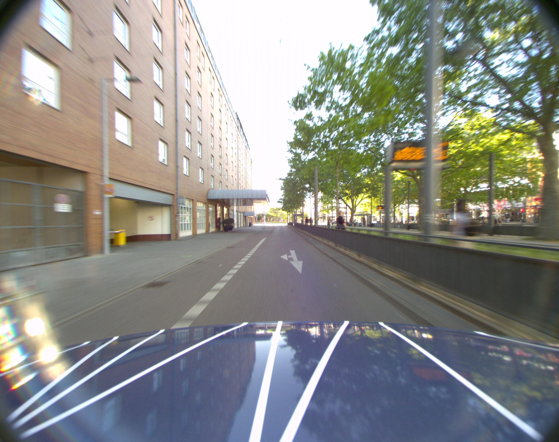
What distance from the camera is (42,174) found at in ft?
29.5

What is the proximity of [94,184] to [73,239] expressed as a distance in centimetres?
272

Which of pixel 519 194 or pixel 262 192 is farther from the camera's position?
pixel 519 194

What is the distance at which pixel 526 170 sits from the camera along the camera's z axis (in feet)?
104

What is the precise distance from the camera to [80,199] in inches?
353

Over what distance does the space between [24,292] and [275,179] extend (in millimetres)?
18388

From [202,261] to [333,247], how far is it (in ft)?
20.8

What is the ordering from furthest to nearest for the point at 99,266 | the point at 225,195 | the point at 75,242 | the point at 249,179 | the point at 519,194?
1. the point at 249,179
2. the point at 519,194
3. the point at 225,195
4. the point at 75,242
5. the point at 99,266

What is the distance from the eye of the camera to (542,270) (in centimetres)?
610

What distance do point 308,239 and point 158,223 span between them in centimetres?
1244

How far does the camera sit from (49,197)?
9.09 m

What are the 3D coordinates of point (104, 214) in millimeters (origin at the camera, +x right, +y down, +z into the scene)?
(-8560, -410, 9567)

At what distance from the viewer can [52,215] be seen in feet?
29.6

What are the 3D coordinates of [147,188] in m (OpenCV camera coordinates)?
(-8.88, -2.35, 13.12)

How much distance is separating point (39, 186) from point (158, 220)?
24.4ft

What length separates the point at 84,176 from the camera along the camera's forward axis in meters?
8.97

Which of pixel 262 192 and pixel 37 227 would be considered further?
pixel 262 192

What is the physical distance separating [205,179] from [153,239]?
1025cm

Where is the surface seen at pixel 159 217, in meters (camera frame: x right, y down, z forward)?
(-10.04, -0.52, 16.30)

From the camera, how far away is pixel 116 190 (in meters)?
10.8

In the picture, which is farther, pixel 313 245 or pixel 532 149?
pixel 532 149

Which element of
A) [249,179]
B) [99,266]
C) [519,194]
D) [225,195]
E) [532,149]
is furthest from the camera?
[249,179]

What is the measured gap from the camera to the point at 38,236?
24.0 feet
